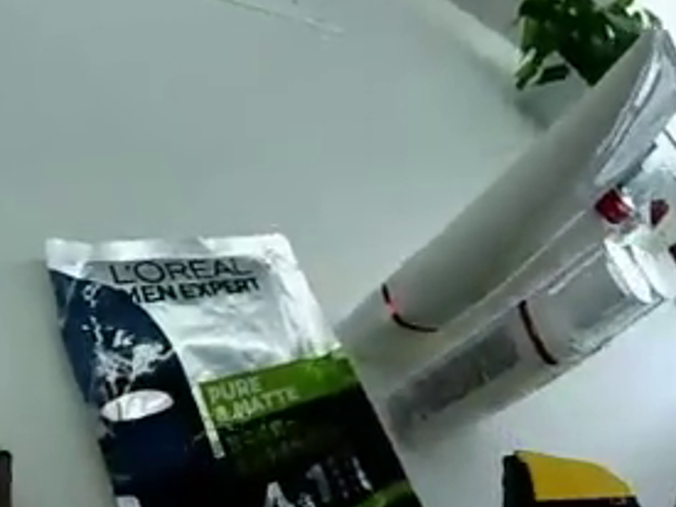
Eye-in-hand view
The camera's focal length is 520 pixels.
What depth does the camera see point (436, 77) at?
(a) 64.5 cm (b) 44.7 cm
=> (a)
Range to point (224, 276)?
(a) 34.8 cm (b) 21.6 cm
=> (b)
I'd like to know which is nearer the camera: point (628, 168) or point (148, 57).
(a) point (148, 57) (b) point (628, 168)
=> (b)
